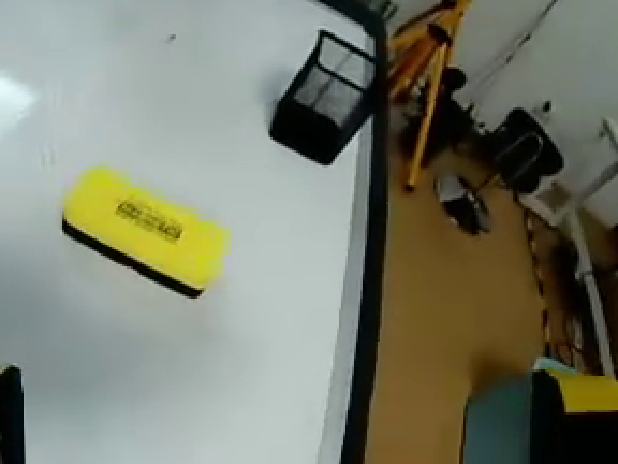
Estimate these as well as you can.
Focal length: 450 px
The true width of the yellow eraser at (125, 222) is 52 millimetres.
